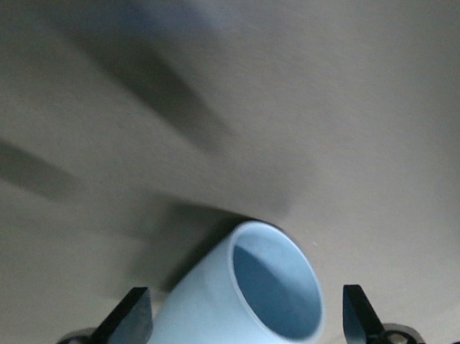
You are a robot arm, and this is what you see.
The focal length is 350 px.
What depth would a depth sensor at the camera report for the cup?
(a) 18cm
(b) 34cm
Answer: a
